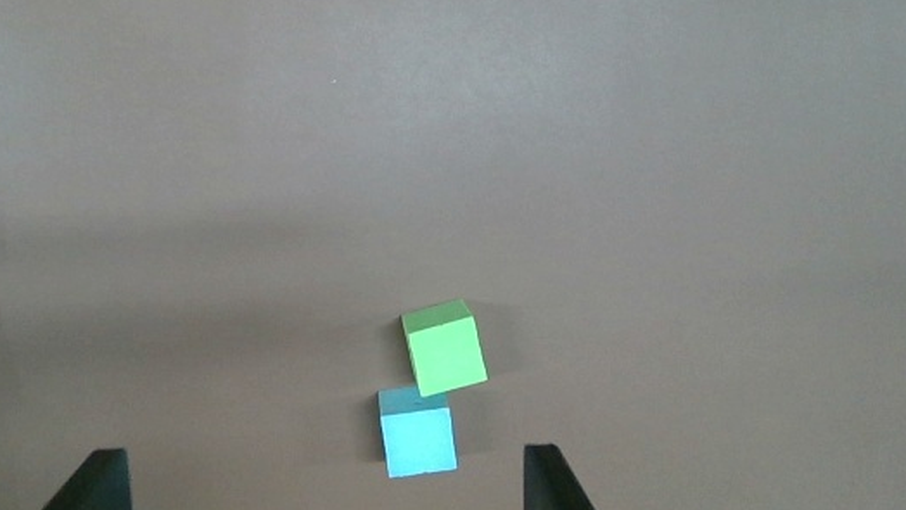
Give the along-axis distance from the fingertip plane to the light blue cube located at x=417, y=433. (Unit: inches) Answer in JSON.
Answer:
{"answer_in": 15.9}
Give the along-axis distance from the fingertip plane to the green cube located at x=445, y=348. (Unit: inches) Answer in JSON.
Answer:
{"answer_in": 15.7}
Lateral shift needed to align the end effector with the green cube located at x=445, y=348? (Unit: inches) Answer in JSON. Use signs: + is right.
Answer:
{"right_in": 3.0}
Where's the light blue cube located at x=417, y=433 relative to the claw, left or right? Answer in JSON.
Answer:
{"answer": "right"}
